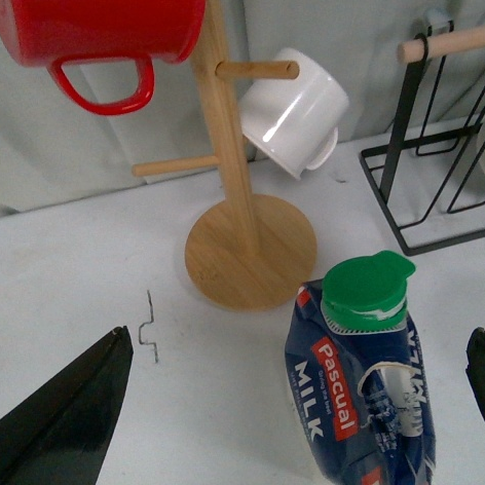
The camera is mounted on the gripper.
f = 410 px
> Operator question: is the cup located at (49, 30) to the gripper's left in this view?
Yep.
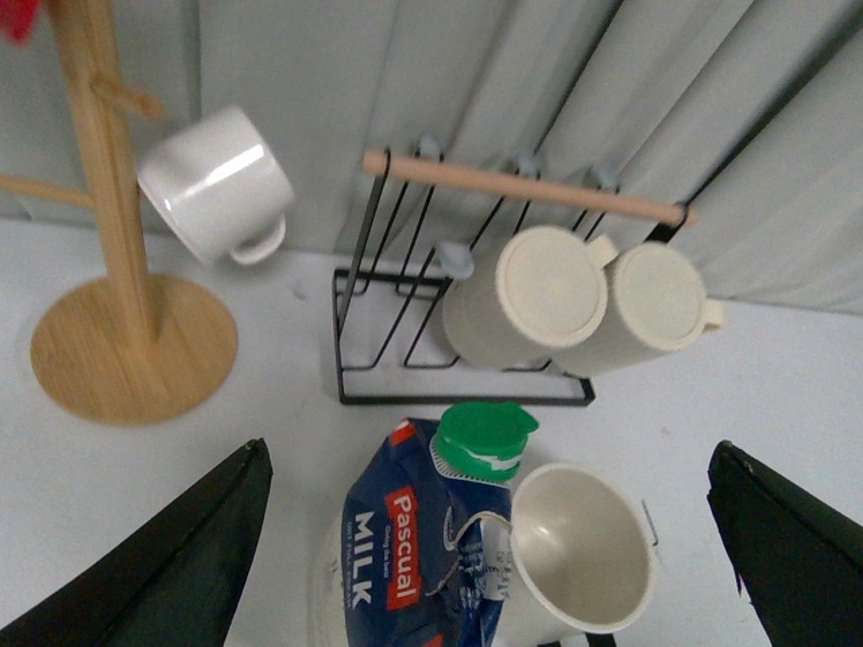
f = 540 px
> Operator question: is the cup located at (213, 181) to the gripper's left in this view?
Yep.
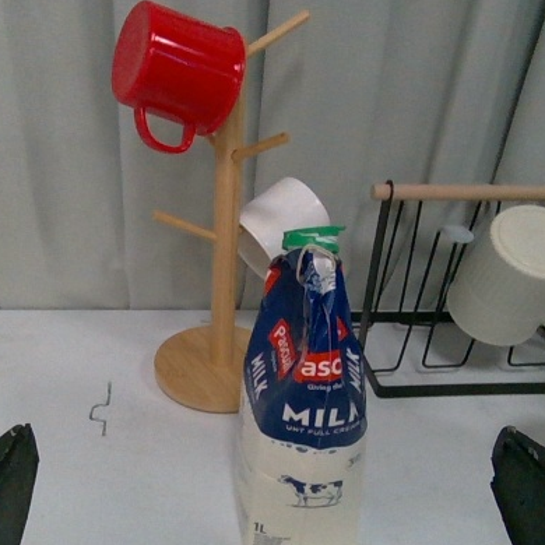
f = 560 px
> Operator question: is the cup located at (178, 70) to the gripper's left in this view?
Yep.
